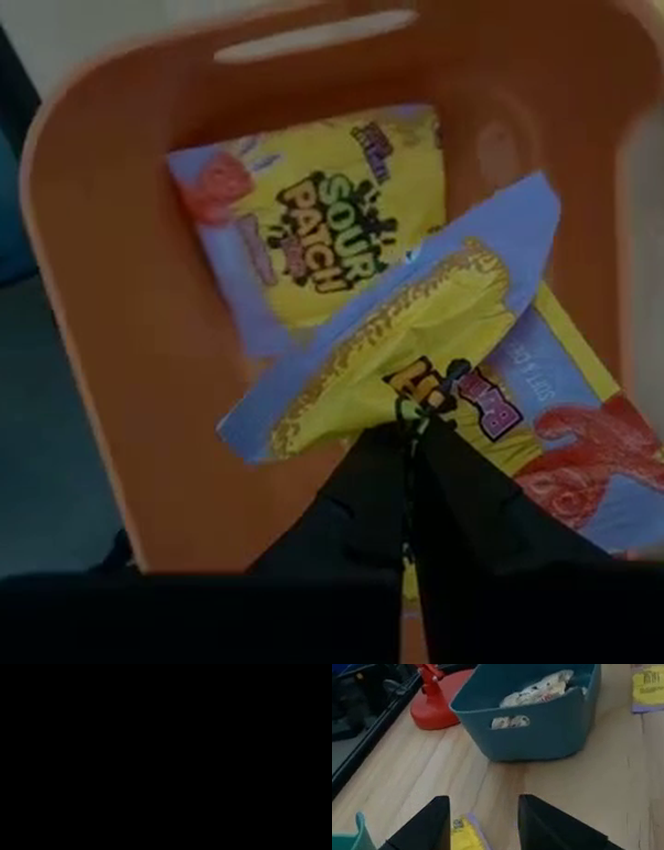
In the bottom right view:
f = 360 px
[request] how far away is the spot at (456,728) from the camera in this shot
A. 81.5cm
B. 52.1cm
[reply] B.
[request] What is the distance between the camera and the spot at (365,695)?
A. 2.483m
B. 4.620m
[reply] A.
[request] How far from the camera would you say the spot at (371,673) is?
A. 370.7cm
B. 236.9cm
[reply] B.
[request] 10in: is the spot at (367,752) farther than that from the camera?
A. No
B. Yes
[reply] B.
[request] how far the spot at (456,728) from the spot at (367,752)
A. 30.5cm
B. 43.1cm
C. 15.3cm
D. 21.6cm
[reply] C.
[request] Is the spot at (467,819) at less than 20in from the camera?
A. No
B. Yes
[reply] B.
